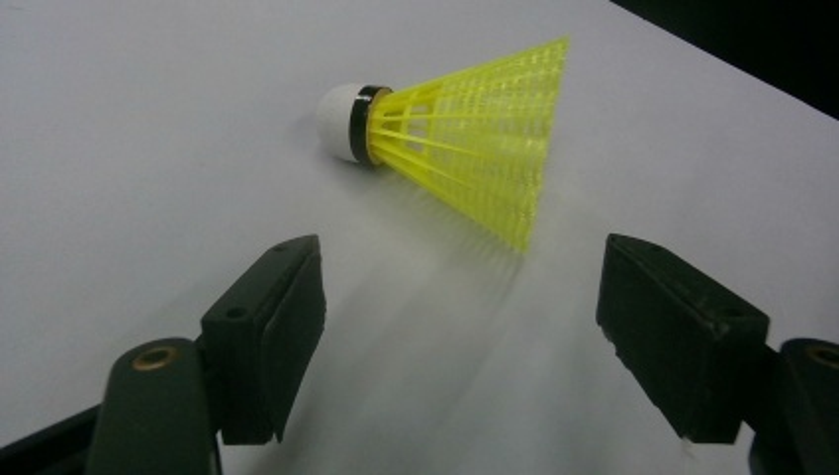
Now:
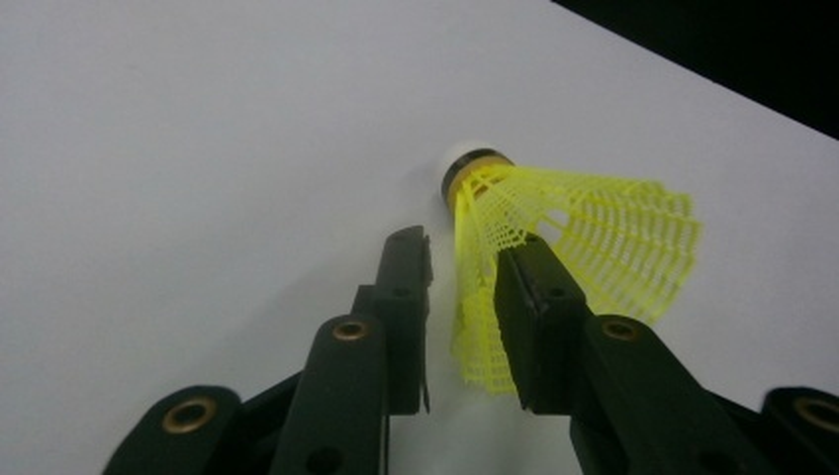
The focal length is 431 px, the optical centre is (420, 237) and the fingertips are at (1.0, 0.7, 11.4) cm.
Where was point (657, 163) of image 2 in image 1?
[578, 101]
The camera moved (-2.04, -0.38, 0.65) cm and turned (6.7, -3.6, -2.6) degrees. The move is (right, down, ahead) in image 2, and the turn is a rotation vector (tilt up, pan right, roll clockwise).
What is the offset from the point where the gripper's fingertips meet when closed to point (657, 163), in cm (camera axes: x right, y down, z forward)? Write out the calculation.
In image 1: (578, 101)
Lens distortion: small
Without the rotation = (578, 101) rotated by (-6.7, 3.6, 2.6) degrees = (609, 160)
Shift in x = 609 - 657 = -48 px
Pixels from centre = 609 - 420 = 189 px
Depth = (focal length * move right - pixels from centre * move ahead) / shift = (431 * (-2.04) - 189 * 0.65) / (-48) = (-879.24 - 122.85) / (-48) = -1002.09 / (-48) = 20.9 cm
Right of the camera ≈ 11.7 cm
Down from the camera ≈ -3.6 cm
From the fingertips = (right, down, depth) - fingertips = (11.7, -3.6, 20.9) - (1.0, 0.7, 11.4) = (10.7, -4.3, 9.5) cm
Would the fingertips close on that exact spot? no
